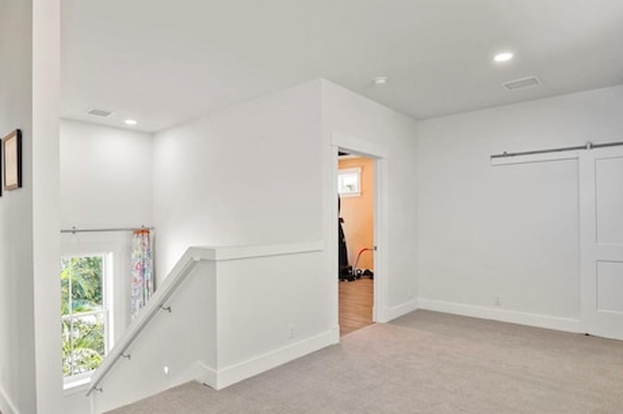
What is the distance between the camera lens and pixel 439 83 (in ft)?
13.5

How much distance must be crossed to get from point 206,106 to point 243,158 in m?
0.86

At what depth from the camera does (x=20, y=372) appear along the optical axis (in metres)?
2.25

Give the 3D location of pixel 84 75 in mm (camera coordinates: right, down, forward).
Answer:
(-2196, -1275, 3950)

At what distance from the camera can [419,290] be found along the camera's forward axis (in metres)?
5.51

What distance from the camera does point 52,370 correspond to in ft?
6.75

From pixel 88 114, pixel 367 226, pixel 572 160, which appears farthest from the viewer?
pixel 367 226

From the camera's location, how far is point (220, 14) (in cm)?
282

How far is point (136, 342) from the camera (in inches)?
144

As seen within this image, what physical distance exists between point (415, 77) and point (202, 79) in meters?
2.15

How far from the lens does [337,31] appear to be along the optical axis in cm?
304

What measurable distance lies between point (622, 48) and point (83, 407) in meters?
6.38

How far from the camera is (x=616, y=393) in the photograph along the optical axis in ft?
8.97

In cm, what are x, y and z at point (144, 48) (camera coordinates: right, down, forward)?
(-138, -131, 336)

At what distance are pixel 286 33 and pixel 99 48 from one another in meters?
1.58

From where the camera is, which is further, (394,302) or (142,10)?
(394,302)

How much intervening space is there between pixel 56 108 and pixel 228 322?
5.97 ft

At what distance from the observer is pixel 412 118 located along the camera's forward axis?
550 cm

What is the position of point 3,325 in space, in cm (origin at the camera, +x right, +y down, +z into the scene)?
(-204, 79, 264)

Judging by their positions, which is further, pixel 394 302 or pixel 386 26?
pixel 394 302

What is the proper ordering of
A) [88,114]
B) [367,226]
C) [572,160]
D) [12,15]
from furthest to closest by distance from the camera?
[367,226], [88,114], [572,160], [12,15]

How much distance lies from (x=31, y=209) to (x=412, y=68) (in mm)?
3192
